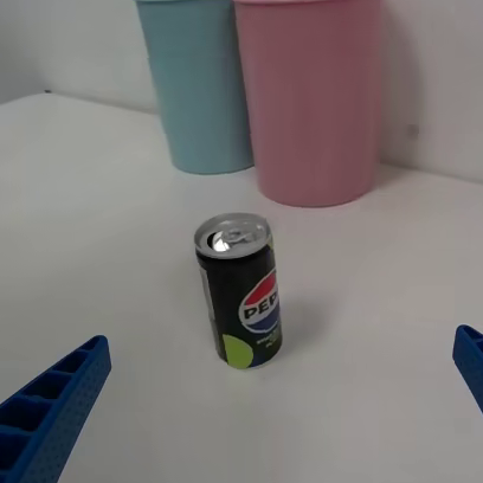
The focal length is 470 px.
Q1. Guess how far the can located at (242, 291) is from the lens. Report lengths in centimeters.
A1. approx. 30.3 cm

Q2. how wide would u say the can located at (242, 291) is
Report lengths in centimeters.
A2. approx. 5.0 cm

